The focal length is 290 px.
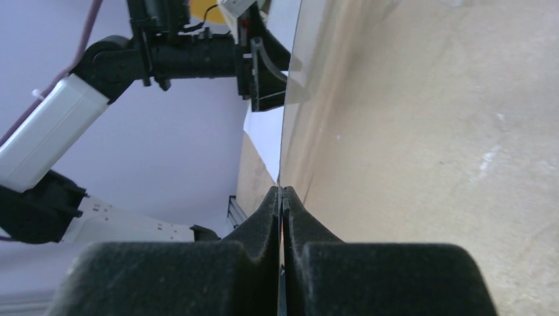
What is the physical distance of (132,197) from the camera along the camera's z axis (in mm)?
771

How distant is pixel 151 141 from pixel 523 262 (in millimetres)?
780

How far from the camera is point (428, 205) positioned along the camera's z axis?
23.4 cm

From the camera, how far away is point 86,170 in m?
0.72

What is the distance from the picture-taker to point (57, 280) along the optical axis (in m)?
0.74

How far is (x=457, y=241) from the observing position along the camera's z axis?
0.21 meters

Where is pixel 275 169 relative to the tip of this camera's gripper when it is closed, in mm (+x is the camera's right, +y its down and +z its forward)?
(-17, -2, 397)

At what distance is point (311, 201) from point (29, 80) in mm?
700

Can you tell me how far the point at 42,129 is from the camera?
0.35m

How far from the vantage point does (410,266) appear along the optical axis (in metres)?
0.03

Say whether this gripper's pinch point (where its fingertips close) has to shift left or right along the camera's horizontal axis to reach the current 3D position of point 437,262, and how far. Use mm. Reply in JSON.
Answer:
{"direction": "right", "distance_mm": 19}

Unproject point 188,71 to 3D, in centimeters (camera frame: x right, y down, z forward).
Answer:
(-12.5, -11.8, 36.9)

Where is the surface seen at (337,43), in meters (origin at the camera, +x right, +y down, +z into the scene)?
(0.071, -0.161, 0.383)

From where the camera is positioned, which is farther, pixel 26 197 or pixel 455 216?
pixel 26 197

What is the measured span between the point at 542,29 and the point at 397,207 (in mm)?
162

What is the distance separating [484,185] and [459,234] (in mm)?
40

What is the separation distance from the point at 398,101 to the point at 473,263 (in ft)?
0.87

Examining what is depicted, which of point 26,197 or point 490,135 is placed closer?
point 490,135

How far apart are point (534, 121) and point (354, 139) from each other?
0.576 ft

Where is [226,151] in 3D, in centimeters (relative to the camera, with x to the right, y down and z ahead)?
(-17.0, -3.2, 83.7)

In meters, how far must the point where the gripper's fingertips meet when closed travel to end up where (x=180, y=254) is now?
0.12

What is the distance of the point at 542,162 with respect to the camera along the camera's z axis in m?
0.17

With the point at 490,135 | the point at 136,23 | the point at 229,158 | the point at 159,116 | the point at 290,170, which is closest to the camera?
the point at 490,135

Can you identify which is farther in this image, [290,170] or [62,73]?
[290,170]

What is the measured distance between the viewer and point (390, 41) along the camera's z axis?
29.0cm

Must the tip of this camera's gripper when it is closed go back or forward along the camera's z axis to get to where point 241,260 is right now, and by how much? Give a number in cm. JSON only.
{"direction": "back", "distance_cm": 11.4}

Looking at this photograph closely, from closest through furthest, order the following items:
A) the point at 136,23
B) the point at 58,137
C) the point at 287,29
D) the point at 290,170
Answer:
1. the point at 136,23
2. the point at 58,137
3. the point at 290,170
4. the point at 287,29
